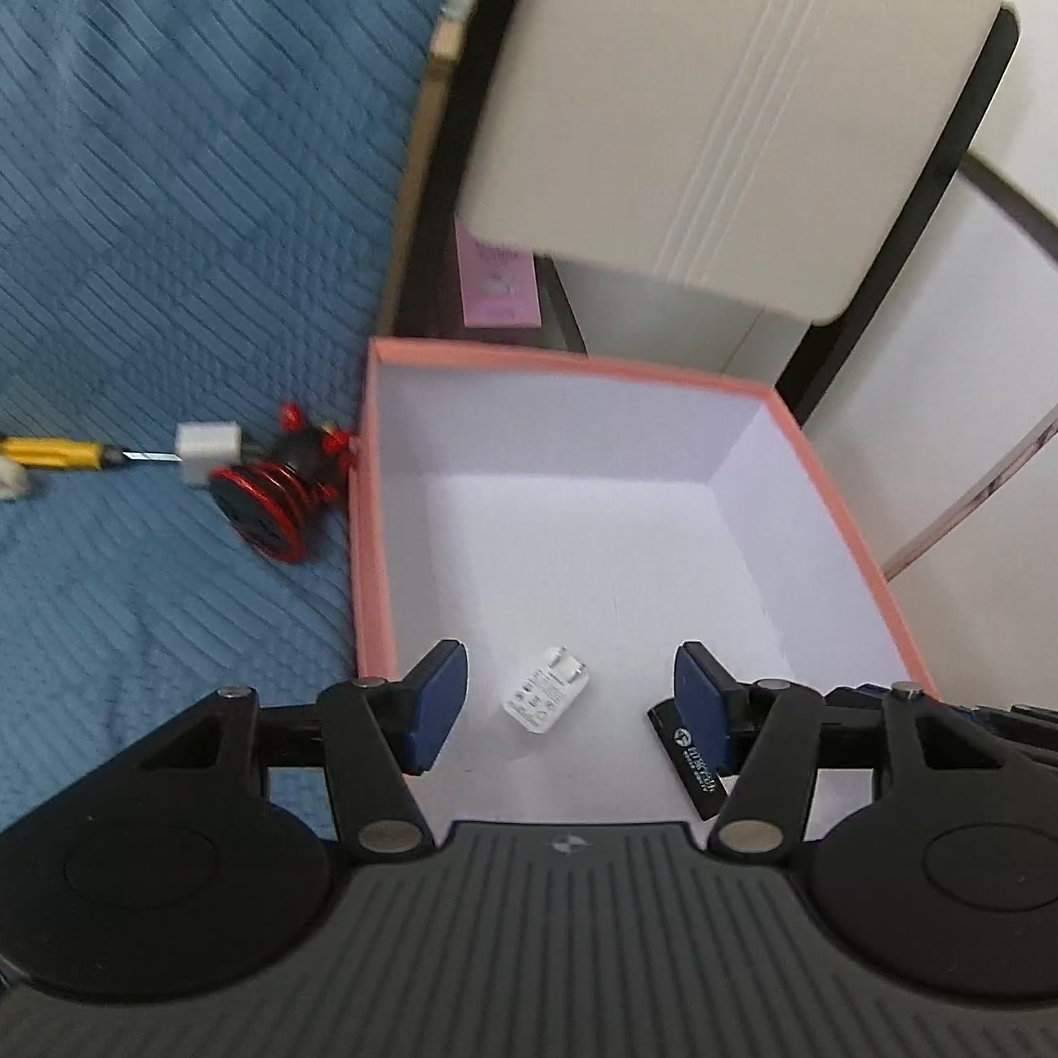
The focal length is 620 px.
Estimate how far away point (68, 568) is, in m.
0.30
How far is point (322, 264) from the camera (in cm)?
30.7
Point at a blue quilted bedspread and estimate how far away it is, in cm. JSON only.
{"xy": [125, 246], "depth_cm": 26.2}
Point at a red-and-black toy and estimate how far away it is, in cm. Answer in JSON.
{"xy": [280, 499], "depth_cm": 33.0}
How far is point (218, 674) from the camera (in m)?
0.31
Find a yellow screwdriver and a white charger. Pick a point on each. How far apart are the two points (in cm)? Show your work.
Yellow screwdriver: pixel (55, 451), depth ≈ 32.3 cm
White charger: pixel (543, 691), depth ≈ 31.2 cm
Gap in the image plane ≈ 38.6 cm
Depth gap = 32.3 − 31.2 = 1.1 cm
Total distance = √(gap in the image plane² + depth gap²) = √(38.6² + 1.1²) = 38.6 cm
